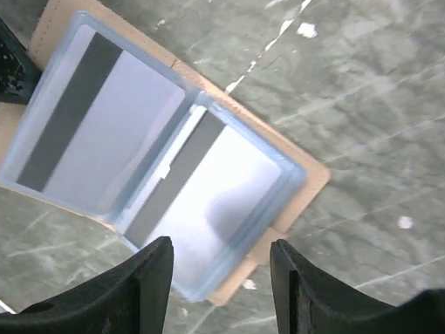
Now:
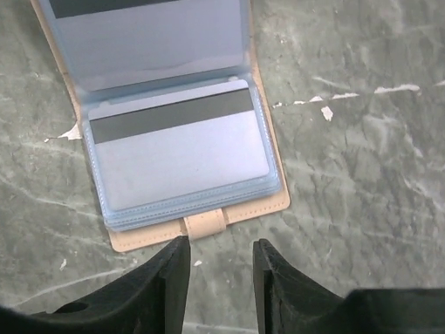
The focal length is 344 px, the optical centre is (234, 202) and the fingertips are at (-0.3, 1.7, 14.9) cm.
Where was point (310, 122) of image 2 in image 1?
[295, 55]
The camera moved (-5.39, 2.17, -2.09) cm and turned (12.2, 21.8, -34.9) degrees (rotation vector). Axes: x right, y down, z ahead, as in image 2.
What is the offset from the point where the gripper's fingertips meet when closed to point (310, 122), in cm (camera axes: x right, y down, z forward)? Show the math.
Same point in image 1: (295, 55)
Lens distortion: small
Corrected for the turn = (295, 55) rotated by (-12.2, -21.8, 34.9) degrees = (217, 153)
Disparity in x = 217 - 310 = -93 px
Pixels from centre = 217 - 234 = -17 px
Depth = (focal length * move right - pixels from centre * move ahead) / disparity = (344 * (-5.39) - (-17) * (-2.09)) / (-93) = (-1854.16 - 35.53) / (-93) = -1889.69 / (-93) = 20.3 cm
Right of the camera = (x - centre x) * depth / focal length = (310 - 234) * 20.3 / 344 = 4.5 cm
Down from the camera = (y - centre y) * depth / focal length = (122 - 202) * 20.3 / 344 = -4.7 cm
From the fingertips = (right, down, depth) - fingertips = (4.5, -4.7, 20.3) - (-0.3, 1.7, 14.9) = (4.8, -6.4, 5.4) cm
Between the fingers? no
